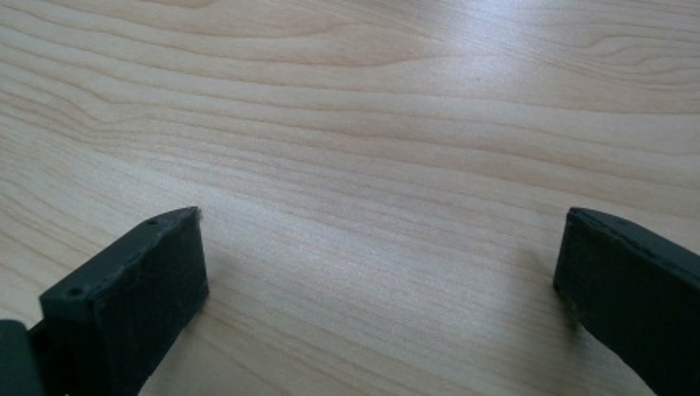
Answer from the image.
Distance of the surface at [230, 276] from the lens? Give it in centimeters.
Roughly 9.9 centimeters.
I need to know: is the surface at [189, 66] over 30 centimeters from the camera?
No
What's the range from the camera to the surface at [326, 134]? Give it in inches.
Approximately 4.7 inches.
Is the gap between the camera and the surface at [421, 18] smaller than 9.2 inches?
Yes
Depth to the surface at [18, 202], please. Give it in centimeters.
Close to 11.0 centimeters.
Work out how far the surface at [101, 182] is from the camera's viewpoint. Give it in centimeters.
The depth is 11.3 centimeters.
